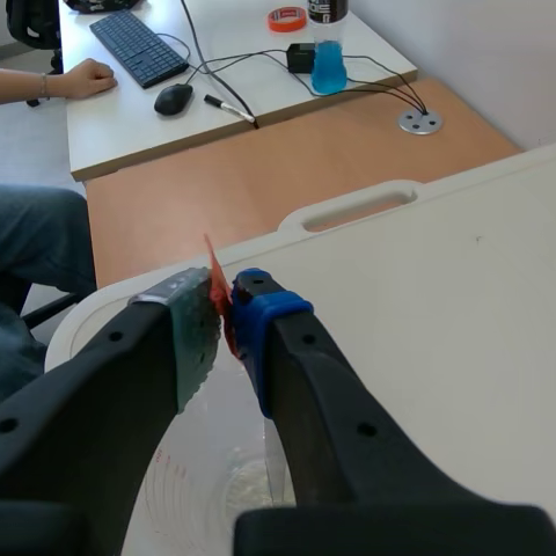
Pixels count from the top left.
In terms of distance from the viewer, the blue liquid is, compared with the handle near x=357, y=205, farther.
In image terms, the vertical direction the blue liquid must move to reach the handle is down.
